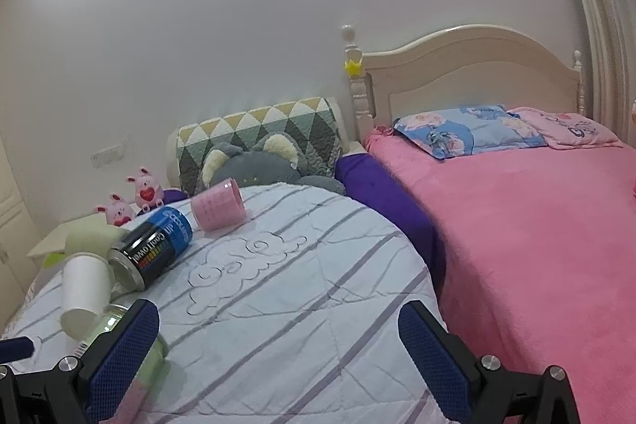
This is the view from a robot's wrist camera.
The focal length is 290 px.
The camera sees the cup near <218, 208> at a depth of 15.6 inches.
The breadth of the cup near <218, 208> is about 2.9 inches.
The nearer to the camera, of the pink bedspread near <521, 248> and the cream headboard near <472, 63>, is the pink bedspread.
